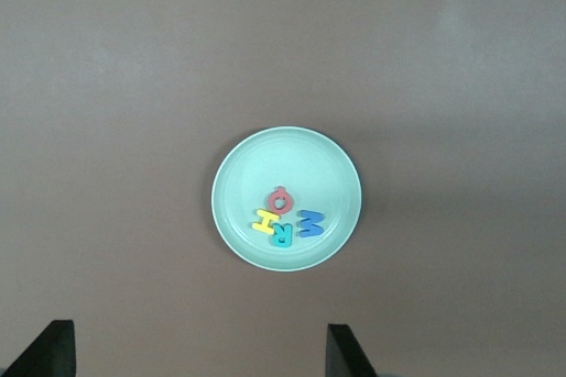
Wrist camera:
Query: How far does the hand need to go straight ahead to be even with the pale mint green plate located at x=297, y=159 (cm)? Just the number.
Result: 42.4
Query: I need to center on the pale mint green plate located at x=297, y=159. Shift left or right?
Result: right
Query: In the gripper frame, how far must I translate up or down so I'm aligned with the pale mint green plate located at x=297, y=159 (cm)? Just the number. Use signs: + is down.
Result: -5.8
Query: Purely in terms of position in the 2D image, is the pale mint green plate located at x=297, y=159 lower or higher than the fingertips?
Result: higher
